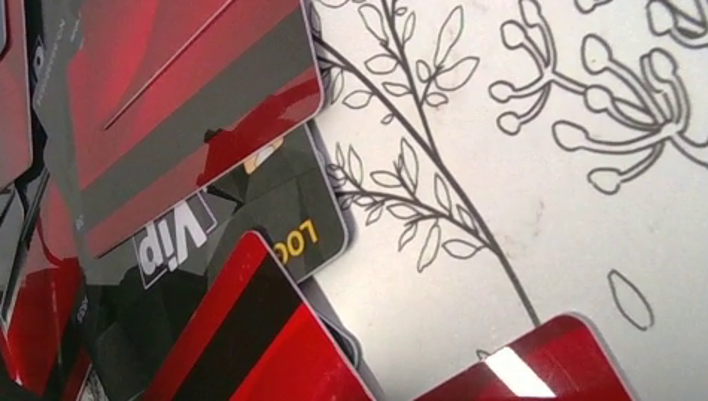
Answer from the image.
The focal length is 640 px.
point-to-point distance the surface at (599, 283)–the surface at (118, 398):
12.0 cm
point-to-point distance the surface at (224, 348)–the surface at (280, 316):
1.8 cm
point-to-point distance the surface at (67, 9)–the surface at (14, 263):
8.7 cm
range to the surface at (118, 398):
14.8 cm
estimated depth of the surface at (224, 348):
11.7 cm
